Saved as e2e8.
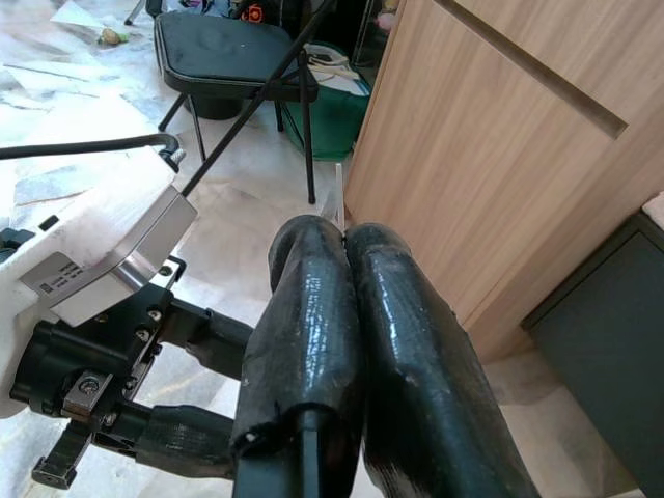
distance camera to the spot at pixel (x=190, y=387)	85.6 centimeters
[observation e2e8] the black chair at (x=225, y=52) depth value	107.2 centimeters
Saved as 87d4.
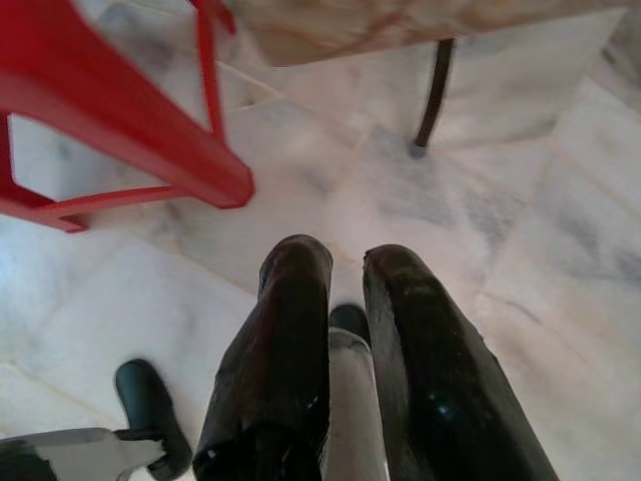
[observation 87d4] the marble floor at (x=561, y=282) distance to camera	61.5 centimeters
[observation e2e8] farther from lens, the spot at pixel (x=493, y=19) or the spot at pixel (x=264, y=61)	the spot at pixel (x=264, y=61)
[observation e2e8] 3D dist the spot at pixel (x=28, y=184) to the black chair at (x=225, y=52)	60.2 centimeters
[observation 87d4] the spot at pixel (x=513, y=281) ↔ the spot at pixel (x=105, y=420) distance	66.6 centimeters
